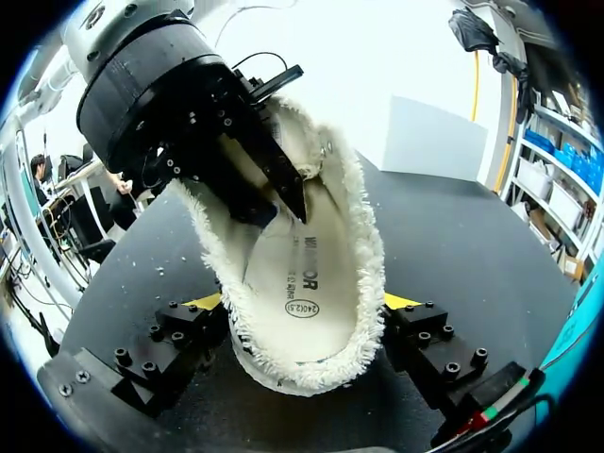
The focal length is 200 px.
**Question:** Estimate how far from the lens the surface at (283, 179) is. Reply in plain English.
**Answer:** Estimated at 0.134 meters.

**Question:** Range to the surface at (202, 266)? Reply in plain English.
**Answer:** I'd estimate 0.144 meters.

**Question:** Identify whichever of the surface at (253, 176) and the surface at (383, 159) lies farther from the camera. Reply in plain English.
**Answer:** That's the surface at (383, 159).

**Question:** Check whether the surface at (263, 130) lies at a greater depth than the surface at (319, 207).
**Answer:** No

**Question:** From this vantage point, how far off is the surface at (470, 251)? Reply in plain English.
**Answer:** Approximately 0.157 meters.

**Question:** Can you estimate how far the surface at (283, 179) is from the surface at (319, 207)? Reply in plain English.
**Answer:** About 0.035 meters.

